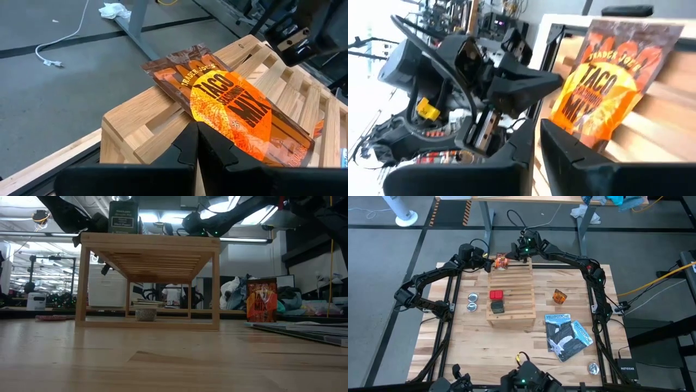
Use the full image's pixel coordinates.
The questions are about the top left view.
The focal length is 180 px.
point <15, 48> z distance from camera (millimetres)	1150
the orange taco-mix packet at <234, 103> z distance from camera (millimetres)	139
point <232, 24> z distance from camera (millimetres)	2738
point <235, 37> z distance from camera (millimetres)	2548
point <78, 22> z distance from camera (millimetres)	1528
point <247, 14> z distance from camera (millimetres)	2870
